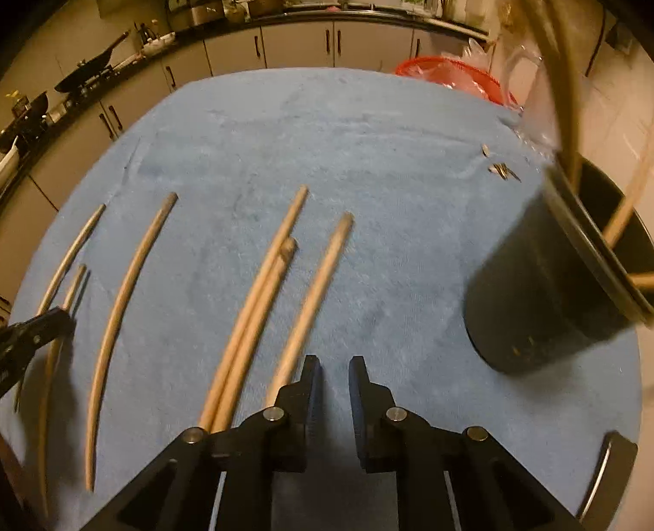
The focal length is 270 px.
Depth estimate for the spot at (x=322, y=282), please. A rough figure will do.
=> Around 14 cm.
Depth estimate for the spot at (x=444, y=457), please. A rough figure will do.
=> Around 5 cm.
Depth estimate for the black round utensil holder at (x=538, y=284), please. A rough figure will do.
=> Around 7 cm.
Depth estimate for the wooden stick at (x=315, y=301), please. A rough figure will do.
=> Around 14 cm.
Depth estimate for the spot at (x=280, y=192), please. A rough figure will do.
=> Around 18 cm.
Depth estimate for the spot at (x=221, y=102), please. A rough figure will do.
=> Around 29 cm.
